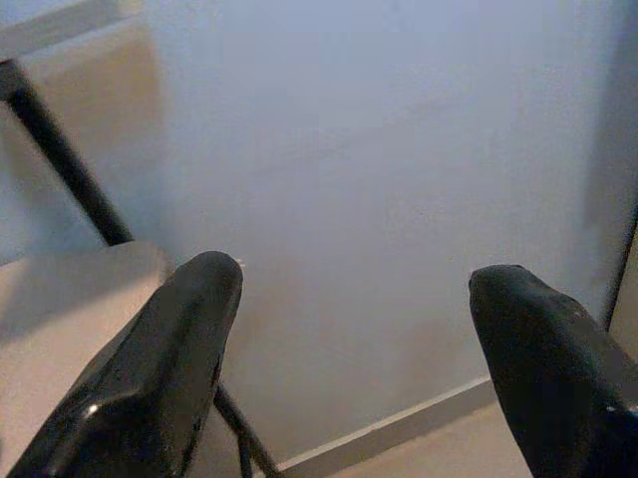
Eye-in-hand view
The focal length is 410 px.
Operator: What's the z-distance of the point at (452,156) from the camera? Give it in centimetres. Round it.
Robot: 52 centimetres.
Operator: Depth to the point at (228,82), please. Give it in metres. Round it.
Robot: 0.40 metres.
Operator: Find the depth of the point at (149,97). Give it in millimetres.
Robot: 383 millimetres.
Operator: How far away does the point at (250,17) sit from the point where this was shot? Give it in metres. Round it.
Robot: 0.37 metres.
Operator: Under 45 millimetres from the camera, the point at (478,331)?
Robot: Nope.
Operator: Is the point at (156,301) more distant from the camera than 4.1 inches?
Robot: Nope.
